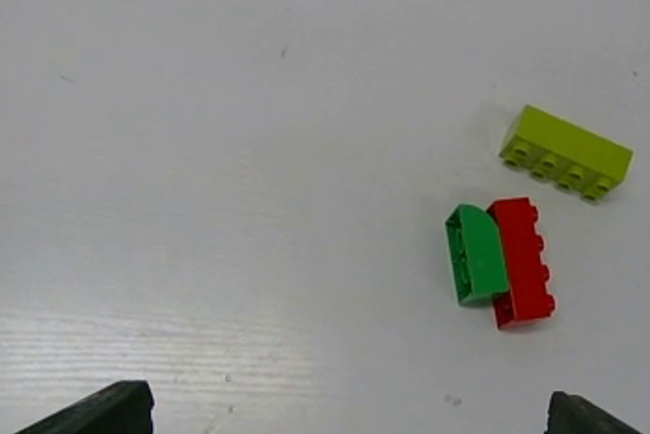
the green block at (475, 246) offset left or right: right 5.5 centimeters
side offset the green lego at (546, 148): right 9.4 centimeters
TCP lateral offset to the red block at (526, 302): right 8.0 centimeters
